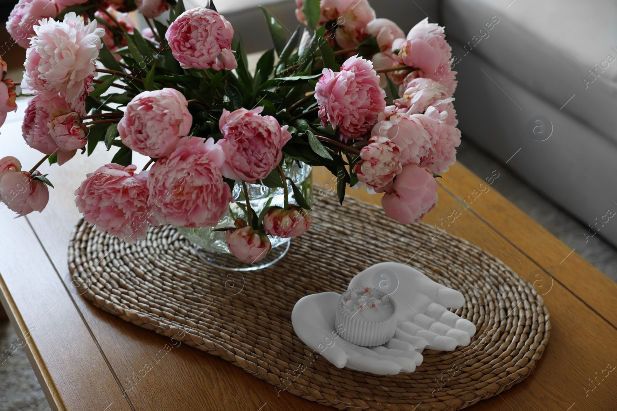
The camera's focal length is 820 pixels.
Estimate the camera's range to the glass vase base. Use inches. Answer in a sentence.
The distance from the camera to the glass vase base is 42.0 in.
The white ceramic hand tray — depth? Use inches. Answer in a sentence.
The white ceramic hand tray has a depth from the camera of 37.5 in.
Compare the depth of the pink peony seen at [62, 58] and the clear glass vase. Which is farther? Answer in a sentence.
Between the pink peony seen at [62, 58] and the clear glass vase, the greater distance from the camera belongs to the clear glass vase.
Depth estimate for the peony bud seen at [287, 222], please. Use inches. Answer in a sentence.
Seen from the camera, the peony bud seen at [287, 222] lies at a depth of 33.2 in.
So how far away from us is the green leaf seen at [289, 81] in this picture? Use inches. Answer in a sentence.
The distance from the camera to the green leaf seen at [289, 81] comes out to 36.1 in.
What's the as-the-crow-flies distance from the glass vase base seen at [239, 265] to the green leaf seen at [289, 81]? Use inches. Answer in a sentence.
From the glass vase base seen at [239, 265] to the green leaf seen at [289, 81] it is 10.7 in.
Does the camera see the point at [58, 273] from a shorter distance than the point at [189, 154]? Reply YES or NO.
NO
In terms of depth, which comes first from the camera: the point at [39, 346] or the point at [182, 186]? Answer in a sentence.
Depth-wise, of the point at [39, 346] and the point at [182, 186], the nearer is the point at [182, 186].
